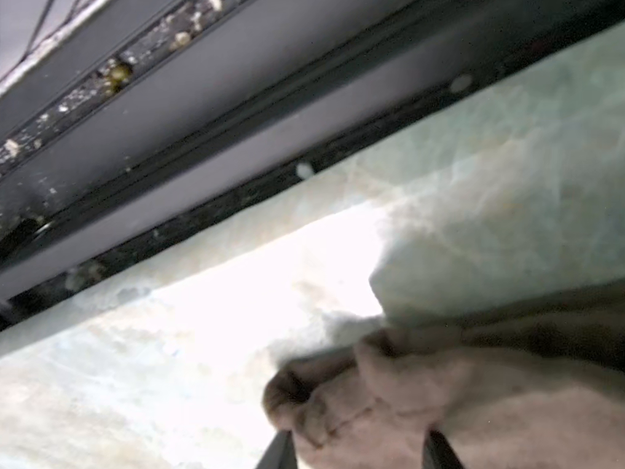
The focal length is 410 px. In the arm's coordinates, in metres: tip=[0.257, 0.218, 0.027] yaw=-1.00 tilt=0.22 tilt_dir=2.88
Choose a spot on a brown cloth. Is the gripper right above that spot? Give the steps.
Brown cloth: at (621, 435)
Spot straight below the gripper: (358, 420)
Offset right in the picture: about 0.050 m
Offset up in the picture: about 0.021 m (measured in the arm's xy plane; from this camera angle, the point appears below the landing spot)
Picture right, in the arm's axes = (cos(yaw), sin(yaw)) = (cos(-1.00), sin(-1.00)) = (0.540, -0.841)
Picture up, in the arm's axes = (-sin(yaw), cos(yaw)) = (0.841, 0.540)
Move = offset right * picture right + offset up * picture up = 0.050 * (0.540, -0.841) + 0.021 * (0.841, 0.540) = (0.045, -0.031) m
New position = tip + move = (0.257, 0.218) + (0.045, -0.031) = (0.302, 0.187) m
Length of the move = sqrt(0.045^2 + (-0.031)^2) = 0.055 m
Lined up (within 0.02 m)? 0.055 >= 0.02, so no
